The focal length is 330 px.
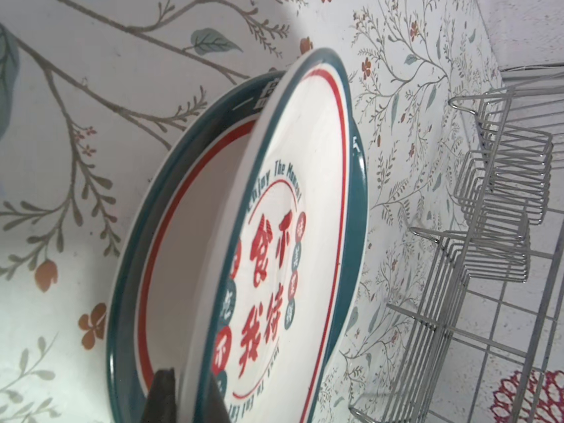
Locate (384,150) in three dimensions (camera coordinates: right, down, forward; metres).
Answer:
(0.084, -0.051, 0.328)

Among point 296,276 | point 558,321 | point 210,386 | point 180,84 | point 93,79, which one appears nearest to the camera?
point 210,386

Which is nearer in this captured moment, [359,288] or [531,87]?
[359,288]

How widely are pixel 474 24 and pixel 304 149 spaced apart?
1.369 ft

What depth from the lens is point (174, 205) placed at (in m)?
0.125

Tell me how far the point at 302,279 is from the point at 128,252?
0.122 metres

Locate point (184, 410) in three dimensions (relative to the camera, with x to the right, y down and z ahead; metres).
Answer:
(-0.021, 0.041, 0.071)

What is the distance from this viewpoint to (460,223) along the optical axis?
2.086 feet

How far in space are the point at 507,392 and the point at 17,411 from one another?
0.818 meters

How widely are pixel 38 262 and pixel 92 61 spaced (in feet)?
0.224

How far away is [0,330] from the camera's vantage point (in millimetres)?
91

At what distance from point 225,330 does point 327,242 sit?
0.350ft

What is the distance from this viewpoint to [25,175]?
8.9 cm

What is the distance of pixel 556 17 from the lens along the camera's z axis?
591 millimetres

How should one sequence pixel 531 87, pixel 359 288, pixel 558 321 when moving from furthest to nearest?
pixel 531 87 → pixel 558 321 → pixel 359 288

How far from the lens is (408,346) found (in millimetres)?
514

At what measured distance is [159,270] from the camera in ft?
0.421

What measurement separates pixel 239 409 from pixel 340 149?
136mm

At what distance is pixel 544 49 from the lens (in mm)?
680

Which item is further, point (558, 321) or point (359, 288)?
point (558, 321)

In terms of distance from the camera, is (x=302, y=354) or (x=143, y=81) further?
(x=302, y=354)

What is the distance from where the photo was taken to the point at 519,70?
740mm

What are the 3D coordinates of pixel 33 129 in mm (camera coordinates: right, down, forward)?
(-78, -25, 88)
